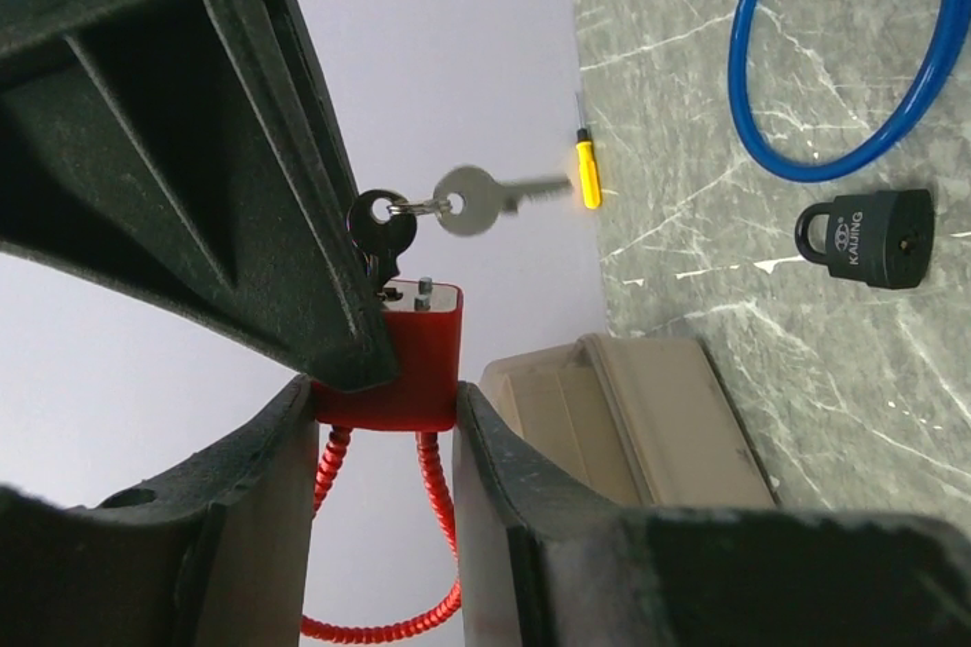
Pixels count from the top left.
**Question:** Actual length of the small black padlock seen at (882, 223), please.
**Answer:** 8.4 cm

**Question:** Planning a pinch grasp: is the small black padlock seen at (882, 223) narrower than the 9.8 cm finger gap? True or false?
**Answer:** True

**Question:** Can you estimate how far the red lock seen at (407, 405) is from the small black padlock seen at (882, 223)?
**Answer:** 34.5 cm

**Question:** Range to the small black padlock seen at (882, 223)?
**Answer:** 33.7 cm

